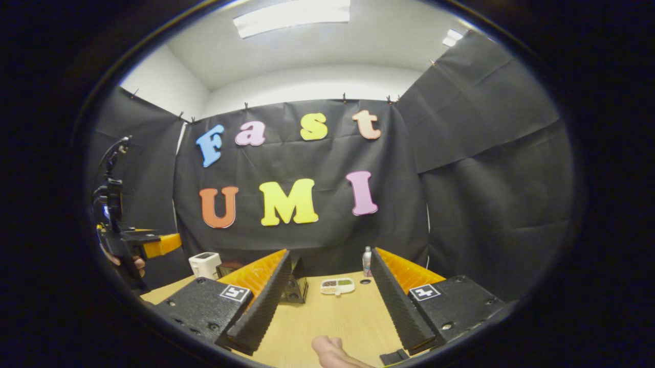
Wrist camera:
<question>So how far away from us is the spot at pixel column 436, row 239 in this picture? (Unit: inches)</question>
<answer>~31.9 inches</answer>
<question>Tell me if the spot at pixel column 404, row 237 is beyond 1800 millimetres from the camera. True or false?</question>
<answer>False</answer>
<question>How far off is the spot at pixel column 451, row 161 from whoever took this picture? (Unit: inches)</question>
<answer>~26.8 inches</answer>
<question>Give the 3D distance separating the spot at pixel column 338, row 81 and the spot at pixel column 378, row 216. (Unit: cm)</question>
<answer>~147.2 centimetres</answer>
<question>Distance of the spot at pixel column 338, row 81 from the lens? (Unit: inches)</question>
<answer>~52.6 inches</answer>
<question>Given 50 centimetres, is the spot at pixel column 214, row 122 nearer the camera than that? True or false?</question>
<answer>False</answer>
